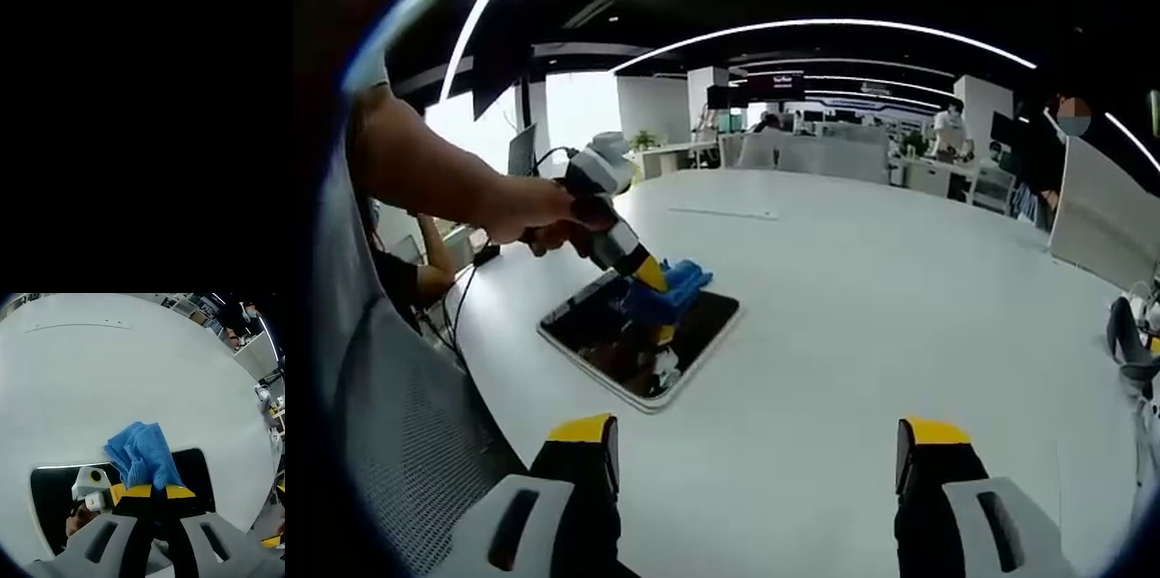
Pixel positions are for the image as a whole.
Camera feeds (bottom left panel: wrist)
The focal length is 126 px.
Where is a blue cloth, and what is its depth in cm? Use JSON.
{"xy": [142, 454], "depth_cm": 12.1}
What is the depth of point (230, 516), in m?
0.178
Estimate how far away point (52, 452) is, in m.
0.099
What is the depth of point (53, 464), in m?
0.095
